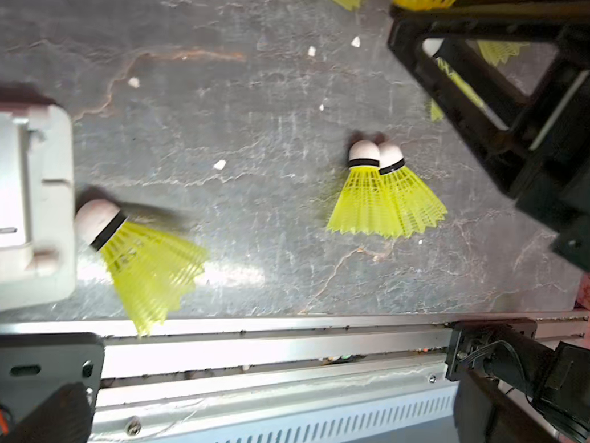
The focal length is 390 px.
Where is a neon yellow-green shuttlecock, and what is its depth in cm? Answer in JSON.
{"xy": [363, 214], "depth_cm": 31.7}
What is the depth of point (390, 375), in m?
0.428
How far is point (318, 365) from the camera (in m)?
0.377
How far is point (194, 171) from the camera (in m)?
0.279
